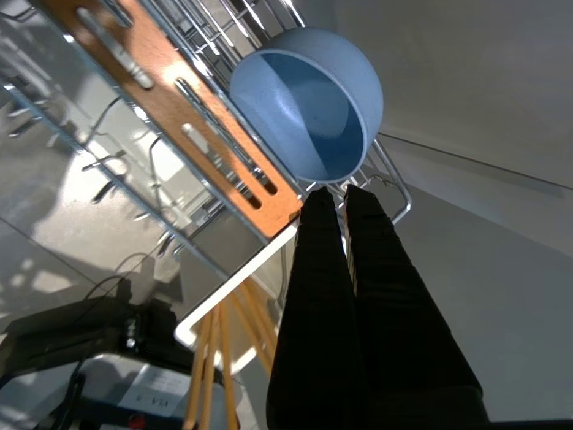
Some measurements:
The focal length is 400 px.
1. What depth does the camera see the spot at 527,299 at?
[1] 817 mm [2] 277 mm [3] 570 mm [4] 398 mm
2
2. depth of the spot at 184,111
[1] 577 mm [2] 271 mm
2
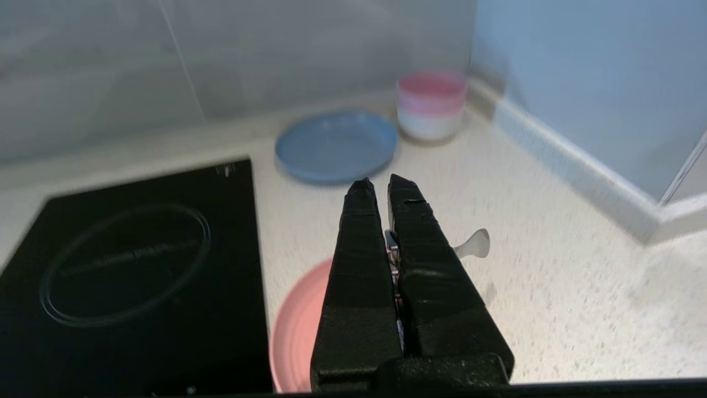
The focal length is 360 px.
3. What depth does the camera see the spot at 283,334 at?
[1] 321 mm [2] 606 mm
1
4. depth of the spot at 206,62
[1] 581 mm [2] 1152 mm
1
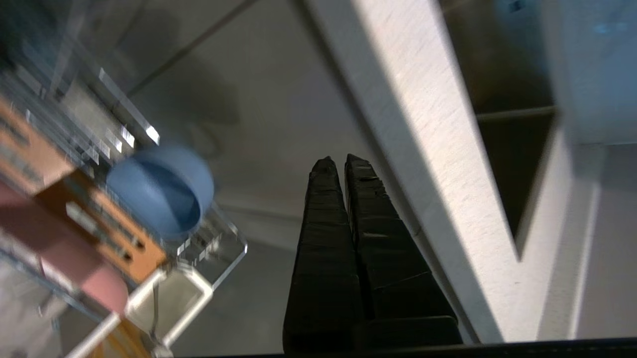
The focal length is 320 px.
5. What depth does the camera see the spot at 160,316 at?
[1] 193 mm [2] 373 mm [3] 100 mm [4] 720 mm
2
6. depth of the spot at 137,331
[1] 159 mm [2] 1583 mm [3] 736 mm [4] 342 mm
4
